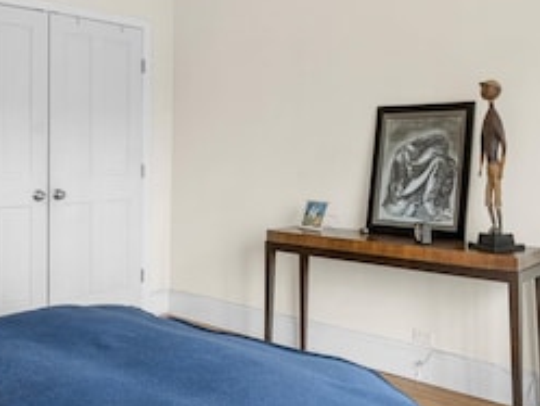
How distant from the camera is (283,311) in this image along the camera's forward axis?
164 inches

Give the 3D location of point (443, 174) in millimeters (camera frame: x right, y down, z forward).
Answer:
(878, -145, 3252)

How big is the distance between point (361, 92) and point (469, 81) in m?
0.67

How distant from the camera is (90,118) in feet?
14.7

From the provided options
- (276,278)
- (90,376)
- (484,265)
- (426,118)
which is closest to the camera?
(90,376)

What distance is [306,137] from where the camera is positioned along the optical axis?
398 centimetres

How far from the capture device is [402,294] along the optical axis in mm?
3566

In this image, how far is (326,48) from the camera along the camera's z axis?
384 centimetres

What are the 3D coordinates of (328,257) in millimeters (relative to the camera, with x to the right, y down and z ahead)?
(312, 275, 3418)

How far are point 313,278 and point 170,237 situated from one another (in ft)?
4.64

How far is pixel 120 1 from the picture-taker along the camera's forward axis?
15.1ft

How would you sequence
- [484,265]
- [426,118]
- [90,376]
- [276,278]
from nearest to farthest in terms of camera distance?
[90,376], [484,265], [426,118], [276,278]

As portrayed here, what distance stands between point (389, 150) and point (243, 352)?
190 centimetres

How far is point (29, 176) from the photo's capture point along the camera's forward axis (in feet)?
13.9

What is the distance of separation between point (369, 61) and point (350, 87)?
0.19 metres

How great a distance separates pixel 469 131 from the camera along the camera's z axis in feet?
10.4

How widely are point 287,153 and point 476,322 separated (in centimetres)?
154

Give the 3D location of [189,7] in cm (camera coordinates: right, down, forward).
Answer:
(-57, -142, 473)

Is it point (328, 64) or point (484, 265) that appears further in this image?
point (328, 64)

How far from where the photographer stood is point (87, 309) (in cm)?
244

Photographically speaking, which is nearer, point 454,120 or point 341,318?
point 454,120

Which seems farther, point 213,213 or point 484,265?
point 213,213

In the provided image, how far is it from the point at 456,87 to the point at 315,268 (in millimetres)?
1376
